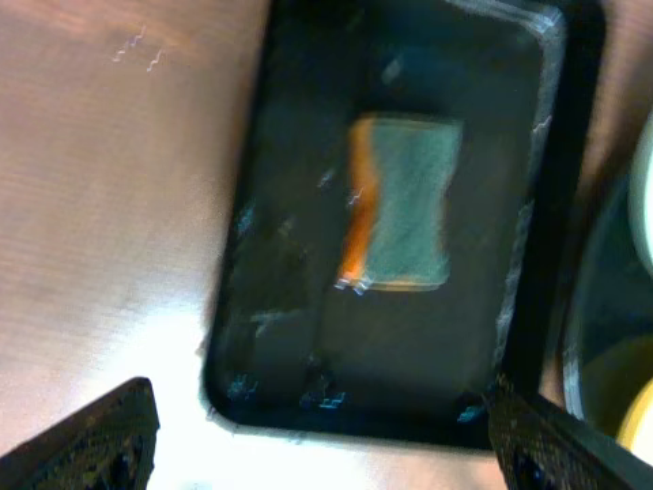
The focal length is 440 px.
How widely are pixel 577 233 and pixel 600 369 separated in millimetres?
95

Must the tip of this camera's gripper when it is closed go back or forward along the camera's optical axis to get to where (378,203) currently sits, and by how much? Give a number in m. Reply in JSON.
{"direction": "forward", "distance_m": 0.140}

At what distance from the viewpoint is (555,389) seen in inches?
11.00

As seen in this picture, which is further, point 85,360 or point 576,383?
point 576,383

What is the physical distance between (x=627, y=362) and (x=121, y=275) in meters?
0.33

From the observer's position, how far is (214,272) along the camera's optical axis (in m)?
0.25

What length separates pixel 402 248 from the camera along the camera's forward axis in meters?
0.24

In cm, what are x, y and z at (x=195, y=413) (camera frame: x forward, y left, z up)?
(25.0, 7.5, -9.6)

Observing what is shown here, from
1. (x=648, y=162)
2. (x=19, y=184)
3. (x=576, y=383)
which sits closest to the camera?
(x=19, y=184)

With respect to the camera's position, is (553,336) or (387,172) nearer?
(387,172)

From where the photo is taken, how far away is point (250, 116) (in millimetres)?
247

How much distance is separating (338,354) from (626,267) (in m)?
0.20

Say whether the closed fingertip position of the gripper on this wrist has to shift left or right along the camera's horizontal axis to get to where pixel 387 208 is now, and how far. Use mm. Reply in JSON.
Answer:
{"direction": "right", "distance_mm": 33}

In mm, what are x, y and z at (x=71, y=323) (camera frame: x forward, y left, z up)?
(235, 137, -42)

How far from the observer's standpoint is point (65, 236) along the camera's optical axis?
0.763 feet

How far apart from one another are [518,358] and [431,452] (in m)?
0.08

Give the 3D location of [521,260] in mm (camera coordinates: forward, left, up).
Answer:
(278, -123, -10)

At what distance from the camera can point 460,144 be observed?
26.8cm

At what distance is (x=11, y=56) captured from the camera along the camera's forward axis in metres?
0.22

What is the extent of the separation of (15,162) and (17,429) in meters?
0.14

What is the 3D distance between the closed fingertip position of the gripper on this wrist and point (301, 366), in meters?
0.17

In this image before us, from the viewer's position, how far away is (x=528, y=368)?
262 mm

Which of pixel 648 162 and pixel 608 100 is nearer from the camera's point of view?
pixel 648 162

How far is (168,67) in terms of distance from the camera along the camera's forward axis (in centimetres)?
23.8

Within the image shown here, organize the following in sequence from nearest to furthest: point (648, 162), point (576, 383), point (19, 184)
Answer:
1. point (19, 184)
2. point (648, 162)
3. point (576, 383)

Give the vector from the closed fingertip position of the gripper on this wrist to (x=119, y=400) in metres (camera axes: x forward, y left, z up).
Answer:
(-0.013, 0.038, 0.005)

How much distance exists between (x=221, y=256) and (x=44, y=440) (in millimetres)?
184
